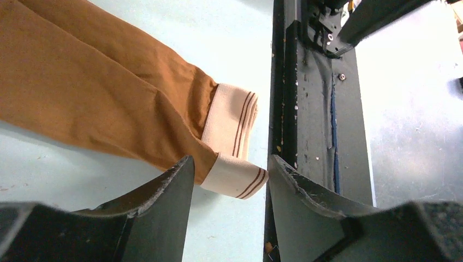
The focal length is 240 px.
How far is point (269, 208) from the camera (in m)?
0.219
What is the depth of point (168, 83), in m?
0.176
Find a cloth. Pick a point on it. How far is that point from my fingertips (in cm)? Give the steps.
Where the fingertips would meet: pixel (230, 161), depth ≈ 14.9 cm
Cloth: pixel (101, 89), depth ≈ 15.4 cm
Forward = object depth - fingertip depth = 15.4 - 14.9 = 0.5 cm
Right of the fingertips ≈ -8.5 cm
Down from the fingertips ≈ -4.7 cm
Total distance = √(forward² + right² + down²) = √(0.5² + (-8.5)² + (-4.7)²) = 9.7 cm
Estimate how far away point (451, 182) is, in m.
0.391
